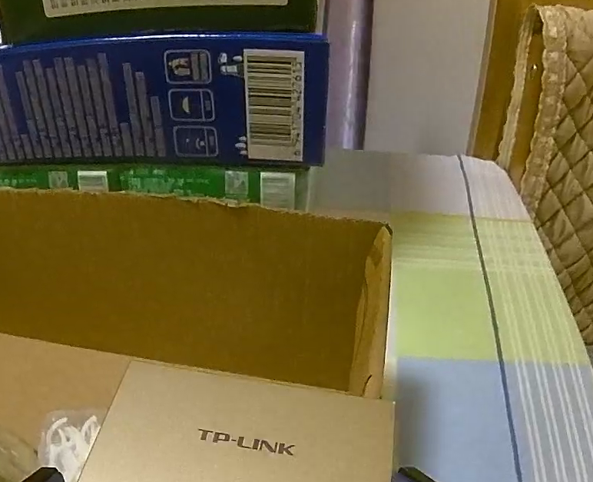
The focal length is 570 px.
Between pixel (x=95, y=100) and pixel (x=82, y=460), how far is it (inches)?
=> 8.9 inches
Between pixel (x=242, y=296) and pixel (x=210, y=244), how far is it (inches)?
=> 1.5 inches
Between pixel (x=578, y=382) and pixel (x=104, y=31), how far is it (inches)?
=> 15.4 inches
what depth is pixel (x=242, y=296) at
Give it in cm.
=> 31.5 centimetres
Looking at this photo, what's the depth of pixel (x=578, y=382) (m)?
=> 0.364 metres
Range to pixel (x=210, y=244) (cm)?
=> 29.6 centimetres
